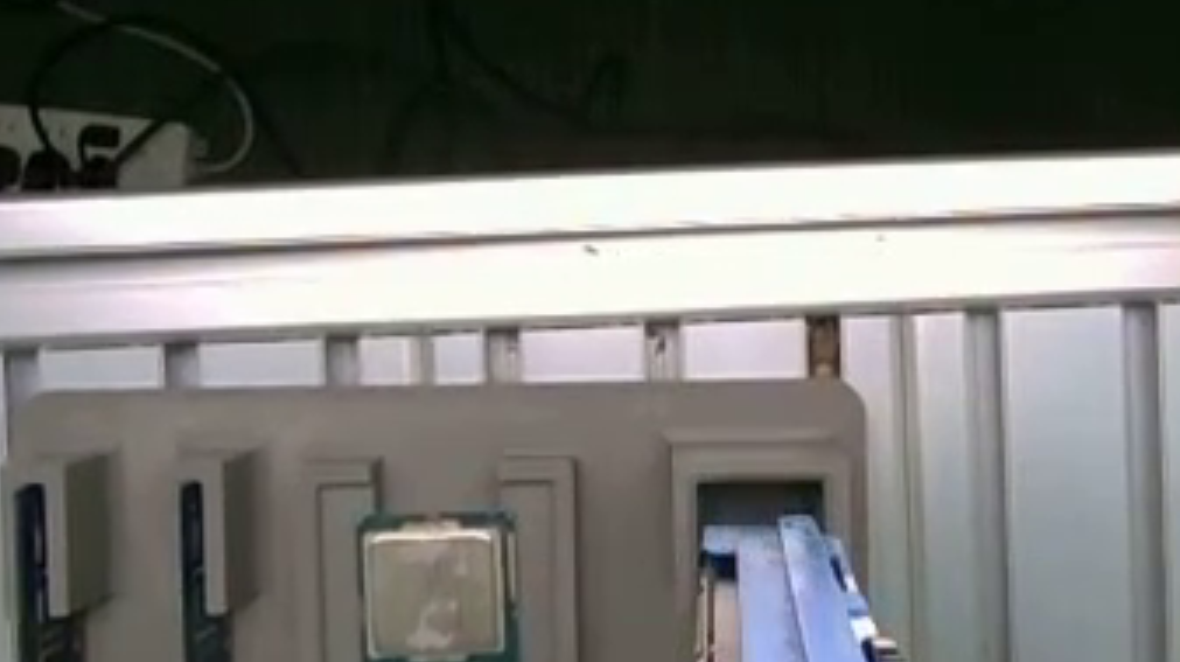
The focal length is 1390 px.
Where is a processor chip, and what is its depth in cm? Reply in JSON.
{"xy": [439, 593], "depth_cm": 32.6}
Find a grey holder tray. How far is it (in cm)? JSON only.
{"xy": [607, 446], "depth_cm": 33.8}
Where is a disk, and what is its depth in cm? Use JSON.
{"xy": [793, 621], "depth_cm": 19.6}
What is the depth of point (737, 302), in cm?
34.7
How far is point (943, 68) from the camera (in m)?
1.180
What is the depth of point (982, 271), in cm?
34.8
